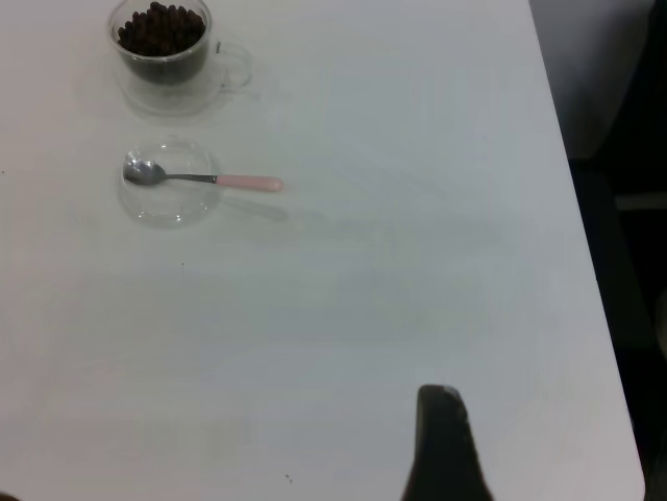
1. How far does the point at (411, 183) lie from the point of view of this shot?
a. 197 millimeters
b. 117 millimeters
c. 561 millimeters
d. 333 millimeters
c
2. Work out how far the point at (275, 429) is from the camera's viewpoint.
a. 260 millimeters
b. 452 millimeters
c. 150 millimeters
b
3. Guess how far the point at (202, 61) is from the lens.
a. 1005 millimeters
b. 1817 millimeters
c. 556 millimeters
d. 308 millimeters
c
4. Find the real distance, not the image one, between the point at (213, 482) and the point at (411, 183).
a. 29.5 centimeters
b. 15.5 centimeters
a
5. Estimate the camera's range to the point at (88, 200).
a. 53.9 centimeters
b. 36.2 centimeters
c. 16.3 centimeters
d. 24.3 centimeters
a
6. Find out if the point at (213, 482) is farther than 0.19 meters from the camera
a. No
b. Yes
b
